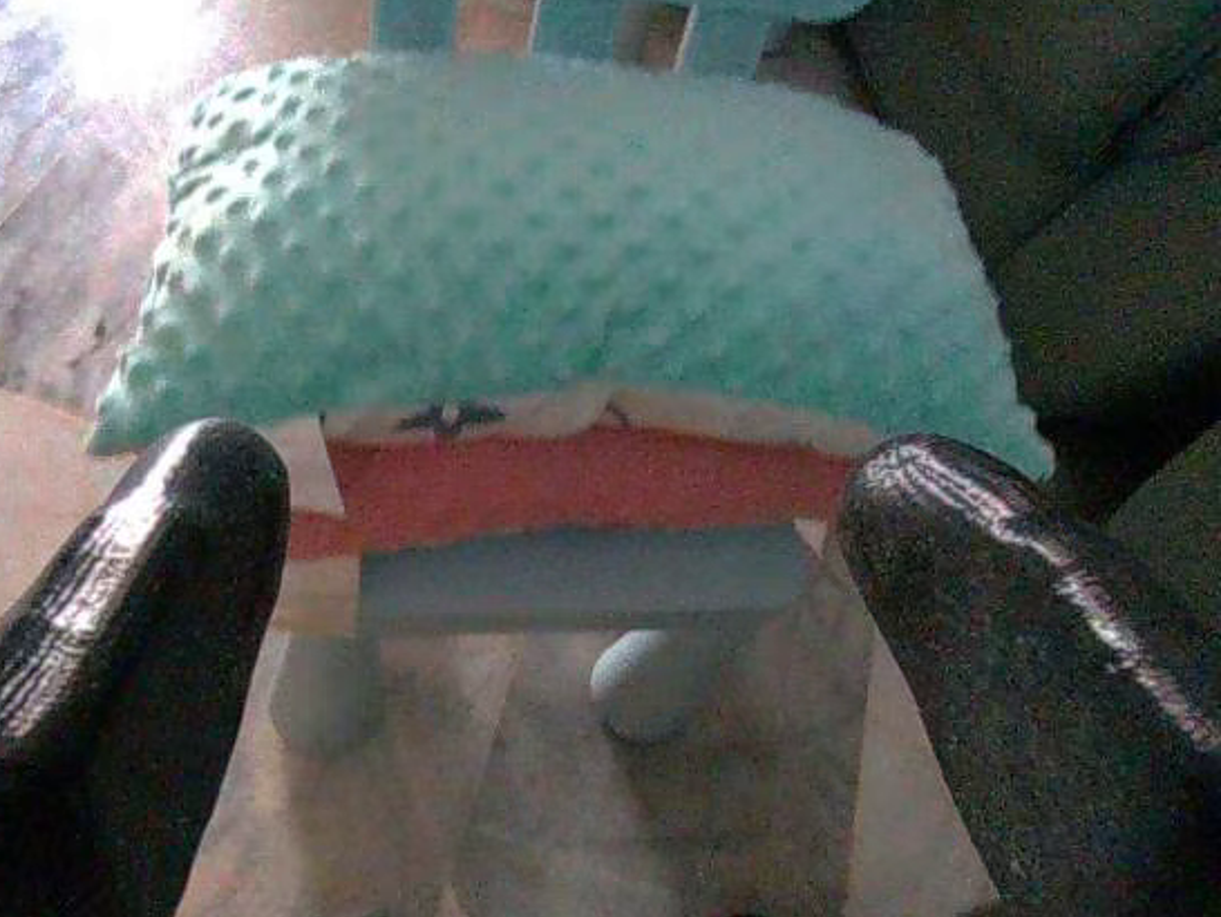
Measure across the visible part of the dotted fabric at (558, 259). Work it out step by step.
Real size ≈ 38.5 cm
Edges: (160, 250), (980, 269)
Size in the image = √((980 − 160)² + (269 − 250)²) = 820 px
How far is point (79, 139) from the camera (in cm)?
103.1
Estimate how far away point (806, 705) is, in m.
0.836
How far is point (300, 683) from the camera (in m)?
0.643
